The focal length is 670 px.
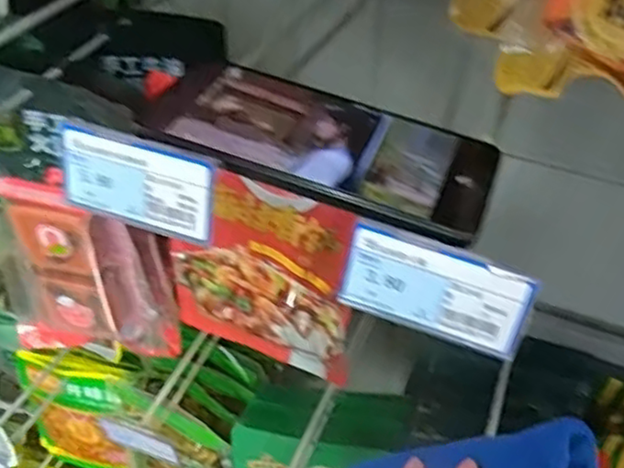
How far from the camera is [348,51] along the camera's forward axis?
64.7 centimetres

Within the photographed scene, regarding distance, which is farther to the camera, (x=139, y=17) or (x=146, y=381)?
(x=146, y=381)

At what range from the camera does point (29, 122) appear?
0.451 metres

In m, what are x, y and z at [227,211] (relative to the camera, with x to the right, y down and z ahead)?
(-0.060, -0.016, 0.481)

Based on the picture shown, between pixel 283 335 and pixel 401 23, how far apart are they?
0.309 meters

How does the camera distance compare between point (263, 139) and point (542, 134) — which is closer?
point (263, 139)

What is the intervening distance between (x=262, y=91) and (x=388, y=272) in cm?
12.2

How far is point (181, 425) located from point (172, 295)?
0.623 ft

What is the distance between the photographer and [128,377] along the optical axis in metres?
0.767

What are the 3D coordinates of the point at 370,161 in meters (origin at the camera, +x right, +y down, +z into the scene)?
(0.027, -0.034, 0.315)

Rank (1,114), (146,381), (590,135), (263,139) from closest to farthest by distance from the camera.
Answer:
(263,139) < (1,114) < (590,135) < (146,381)

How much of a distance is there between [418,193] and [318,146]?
54 millimetres

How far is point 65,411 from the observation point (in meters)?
0.867

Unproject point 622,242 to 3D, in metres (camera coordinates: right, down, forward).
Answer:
(0.310, 0.009, 0.660)

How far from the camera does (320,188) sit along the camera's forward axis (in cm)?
29.8

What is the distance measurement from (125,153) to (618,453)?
0.615 metres

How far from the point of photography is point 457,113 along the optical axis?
677mm

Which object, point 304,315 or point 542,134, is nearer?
point 304,315

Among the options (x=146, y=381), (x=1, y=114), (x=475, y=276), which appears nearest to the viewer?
(x=475, y=276)

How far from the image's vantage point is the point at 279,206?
454 mm

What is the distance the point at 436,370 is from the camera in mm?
744

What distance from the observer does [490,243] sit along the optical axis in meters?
0.718

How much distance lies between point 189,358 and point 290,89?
1.386 feet
